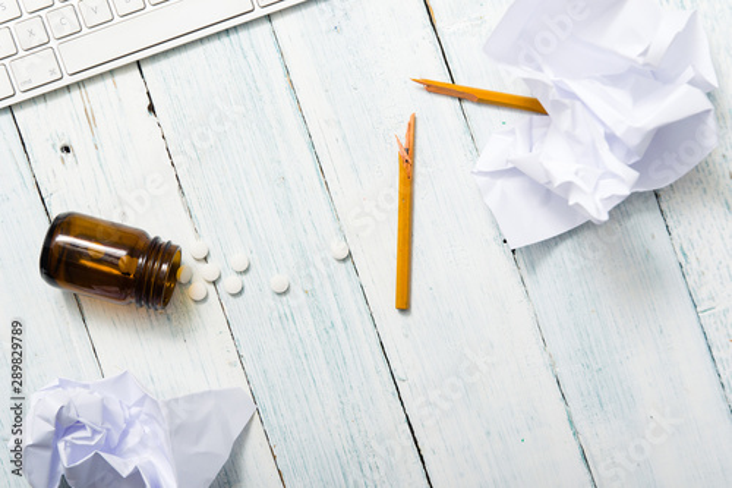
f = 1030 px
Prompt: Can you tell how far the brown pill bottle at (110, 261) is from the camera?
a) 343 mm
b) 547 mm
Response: b

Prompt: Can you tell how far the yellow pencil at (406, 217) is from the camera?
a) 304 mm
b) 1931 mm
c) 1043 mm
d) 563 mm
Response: d

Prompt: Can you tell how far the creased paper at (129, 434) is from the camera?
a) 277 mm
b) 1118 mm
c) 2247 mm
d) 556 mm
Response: d

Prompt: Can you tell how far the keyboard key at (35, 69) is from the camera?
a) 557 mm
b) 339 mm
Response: a

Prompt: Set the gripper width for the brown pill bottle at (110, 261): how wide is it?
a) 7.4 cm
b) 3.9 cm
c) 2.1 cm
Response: b

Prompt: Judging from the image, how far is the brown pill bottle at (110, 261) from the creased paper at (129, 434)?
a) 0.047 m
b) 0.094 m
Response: b

